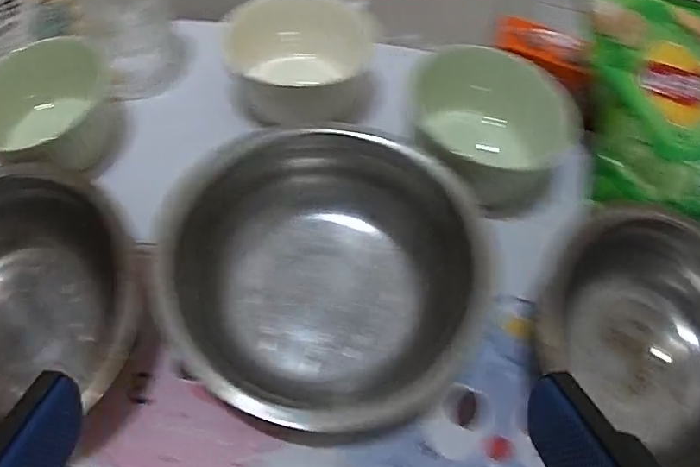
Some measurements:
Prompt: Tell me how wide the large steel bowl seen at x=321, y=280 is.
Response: Looks like 17.7 cm.

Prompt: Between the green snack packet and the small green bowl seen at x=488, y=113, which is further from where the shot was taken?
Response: The small green bowl, I'd say.

